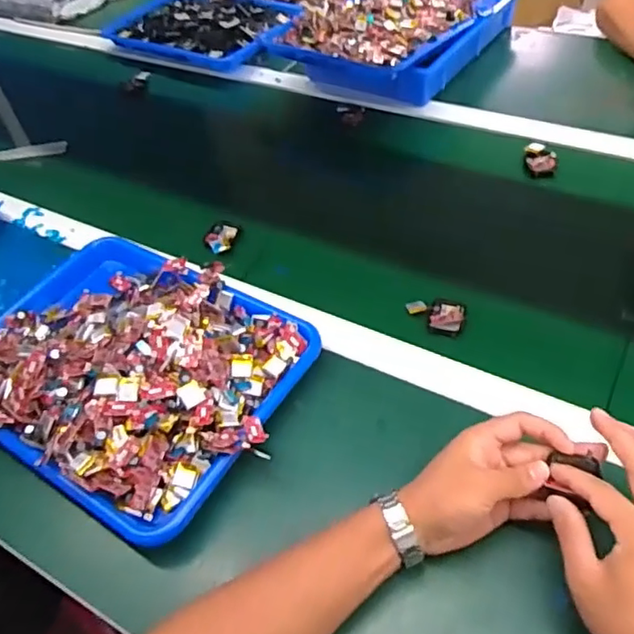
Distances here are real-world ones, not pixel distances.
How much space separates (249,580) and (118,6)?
4.087ft

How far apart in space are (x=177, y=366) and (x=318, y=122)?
698mm

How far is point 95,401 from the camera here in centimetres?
53.5

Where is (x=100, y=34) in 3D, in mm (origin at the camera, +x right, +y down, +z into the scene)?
(-381, -499, 1055)

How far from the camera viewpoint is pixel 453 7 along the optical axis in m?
0.876

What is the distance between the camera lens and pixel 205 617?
1.321ft

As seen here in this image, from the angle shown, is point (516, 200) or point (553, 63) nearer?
point (553, 63)

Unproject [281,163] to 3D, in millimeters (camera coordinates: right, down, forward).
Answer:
(-66, -295, 1134)

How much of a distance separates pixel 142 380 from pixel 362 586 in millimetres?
258

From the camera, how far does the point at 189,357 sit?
0.548m

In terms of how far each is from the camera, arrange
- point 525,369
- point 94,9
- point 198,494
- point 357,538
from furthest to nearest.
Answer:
point 94,9, point 525,369, point 198,494, point 357,538

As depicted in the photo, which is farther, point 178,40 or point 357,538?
point 178,40

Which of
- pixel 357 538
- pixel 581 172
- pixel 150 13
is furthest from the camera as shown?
pixel 150 13

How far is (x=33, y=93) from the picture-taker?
4.642ft

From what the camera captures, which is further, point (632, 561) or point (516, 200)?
point (516, 200)

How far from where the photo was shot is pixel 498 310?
607 mm

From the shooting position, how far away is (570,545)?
0.381 m

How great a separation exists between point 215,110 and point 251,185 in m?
0.155

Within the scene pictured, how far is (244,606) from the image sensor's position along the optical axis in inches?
16.22

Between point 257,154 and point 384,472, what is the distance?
730 mm

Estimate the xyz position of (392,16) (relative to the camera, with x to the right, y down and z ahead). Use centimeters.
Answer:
(10.7, -42.6, 82.9)

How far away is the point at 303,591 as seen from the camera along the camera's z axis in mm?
420

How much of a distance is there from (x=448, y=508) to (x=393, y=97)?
0.598 metres
